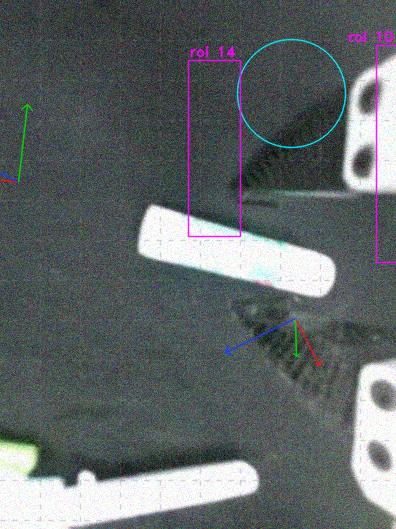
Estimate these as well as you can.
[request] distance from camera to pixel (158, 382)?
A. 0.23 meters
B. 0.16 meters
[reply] B.
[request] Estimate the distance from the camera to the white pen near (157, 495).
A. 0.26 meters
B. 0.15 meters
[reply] B.
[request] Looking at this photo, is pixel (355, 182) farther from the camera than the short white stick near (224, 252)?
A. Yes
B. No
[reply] B.
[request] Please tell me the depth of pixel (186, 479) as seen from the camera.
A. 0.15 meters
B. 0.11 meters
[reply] A.
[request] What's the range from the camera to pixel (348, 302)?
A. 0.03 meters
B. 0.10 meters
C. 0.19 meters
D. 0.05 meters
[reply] C.
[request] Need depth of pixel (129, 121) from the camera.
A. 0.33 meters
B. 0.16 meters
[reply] B.
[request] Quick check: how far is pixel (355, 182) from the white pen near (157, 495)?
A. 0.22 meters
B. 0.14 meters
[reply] B.
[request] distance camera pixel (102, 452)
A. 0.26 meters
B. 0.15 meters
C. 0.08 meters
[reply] B.
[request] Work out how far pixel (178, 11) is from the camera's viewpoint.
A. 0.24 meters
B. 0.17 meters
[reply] B.
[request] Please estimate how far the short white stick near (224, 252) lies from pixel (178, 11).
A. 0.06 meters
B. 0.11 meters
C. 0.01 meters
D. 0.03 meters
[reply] B.
